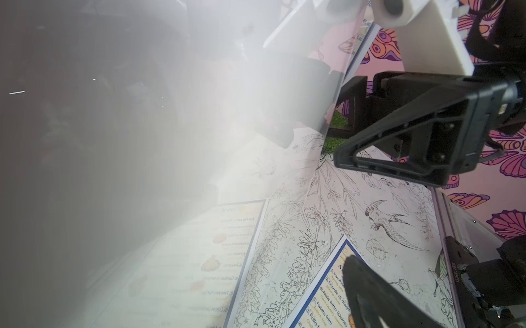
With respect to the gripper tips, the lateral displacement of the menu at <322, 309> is 8 cm to the right.
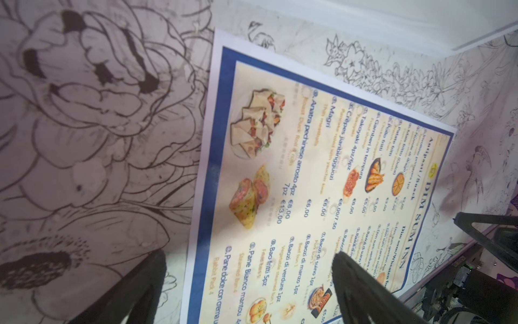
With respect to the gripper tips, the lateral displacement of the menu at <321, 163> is 5 cm to the right.
